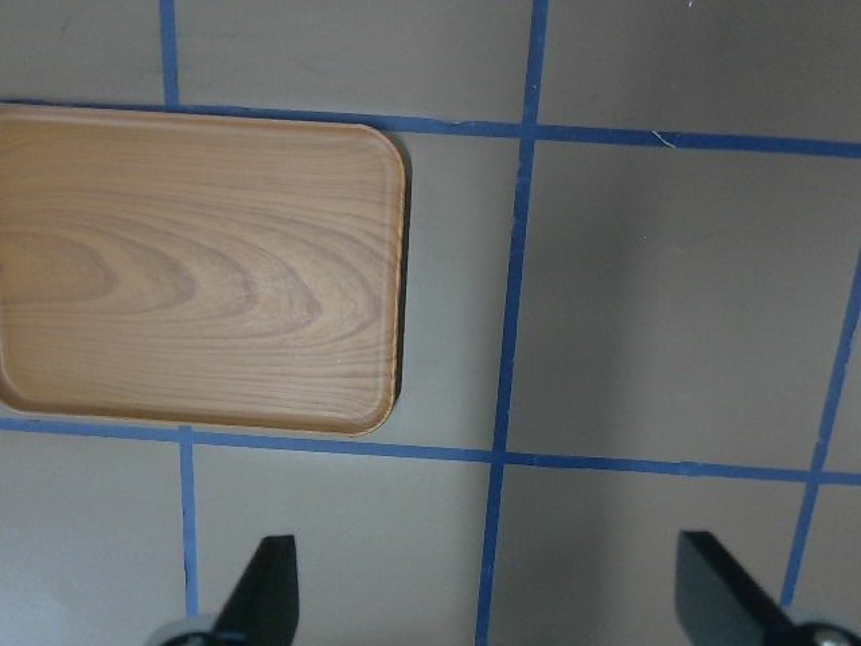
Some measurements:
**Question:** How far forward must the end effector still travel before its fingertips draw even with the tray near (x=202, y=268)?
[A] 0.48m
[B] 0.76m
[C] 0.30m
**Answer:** C

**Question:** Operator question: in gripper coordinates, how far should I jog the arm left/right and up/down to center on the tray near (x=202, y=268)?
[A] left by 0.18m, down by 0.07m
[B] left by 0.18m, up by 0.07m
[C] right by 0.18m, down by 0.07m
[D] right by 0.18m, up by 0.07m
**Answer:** B

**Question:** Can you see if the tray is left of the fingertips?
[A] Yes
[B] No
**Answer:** A

